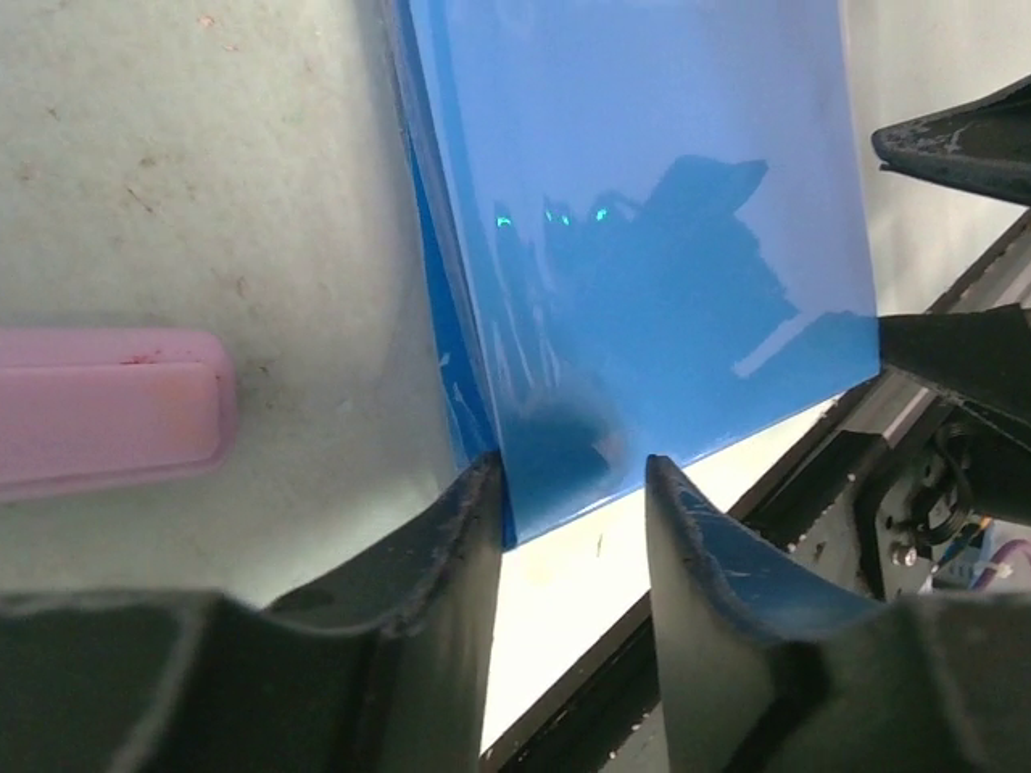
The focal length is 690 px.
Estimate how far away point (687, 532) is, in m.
0.098
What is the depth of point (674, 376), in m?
0.176
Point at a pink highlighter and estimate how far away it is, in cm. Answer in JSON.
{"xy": [45, 411], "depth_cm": 9.0}
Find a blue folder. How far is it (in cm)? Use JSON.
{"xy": [629, 136], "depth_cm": 16.4}
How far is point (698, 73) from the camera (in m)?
0.179
